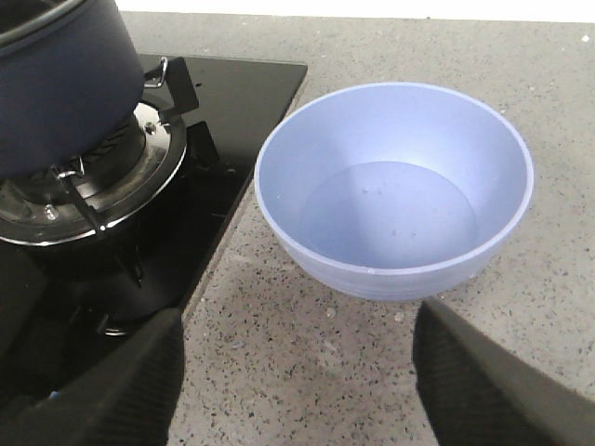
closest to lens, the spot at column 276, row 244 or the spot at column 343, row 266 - The spot at column 343, row 266.
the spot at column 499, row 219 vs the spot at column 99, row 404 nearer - The spot at column 99, row 404.
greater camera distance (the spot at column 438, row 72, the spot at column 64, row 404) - The spot at column 438, row 72.
